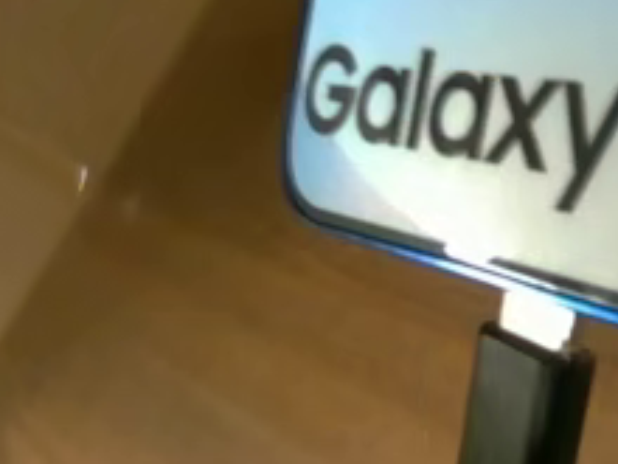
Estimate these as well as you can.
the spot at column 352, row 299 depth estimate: 0.555 m
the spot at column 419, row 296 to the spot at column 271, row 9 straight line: 0.400 m
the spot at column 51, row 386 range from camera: 0.761 m
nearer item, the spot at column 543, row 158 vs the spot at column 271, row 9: the spot at column 543, row 158
